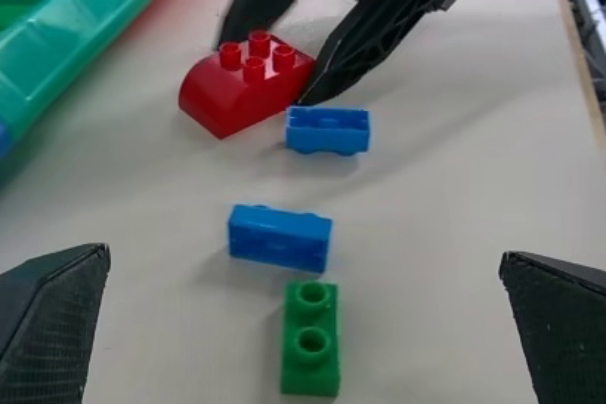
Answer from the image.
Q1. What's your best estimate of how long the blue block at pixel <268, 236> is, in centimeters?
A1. 3.3 centimetres

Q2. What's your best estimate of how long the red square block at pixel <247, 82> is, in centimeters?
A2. 5.5 centimetres

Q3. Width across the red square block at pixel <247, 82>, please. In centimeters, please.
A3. 3.5 centimetres

